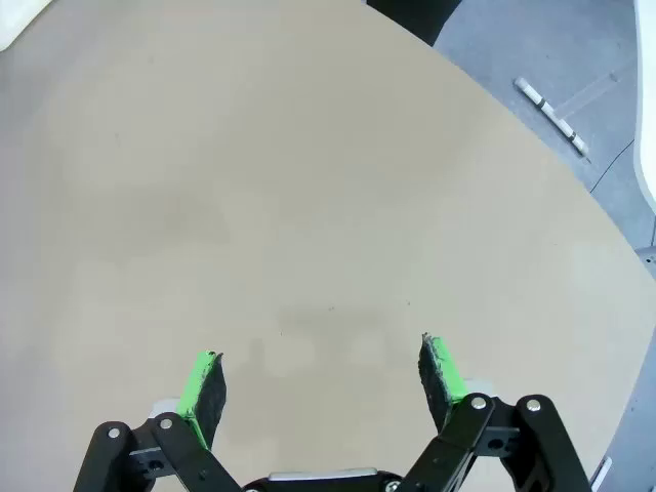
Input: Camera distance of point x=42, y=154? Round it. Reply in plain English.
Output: The camera is 10 in from point x=42, y=154.
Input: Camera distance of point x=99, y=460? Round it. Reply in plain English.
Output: The camera is 3 in from point x=99, y=460.
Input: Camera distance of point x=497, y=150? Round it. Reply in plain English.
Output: The camera is 13 in from point x=497, y=150.
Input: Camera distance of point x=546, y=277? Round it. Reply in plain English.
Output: The camera is 12 in from point x=546, y=277.
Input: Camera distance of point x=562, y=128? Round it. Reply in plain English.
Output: The camera is 48 in from point x=562, y=128.
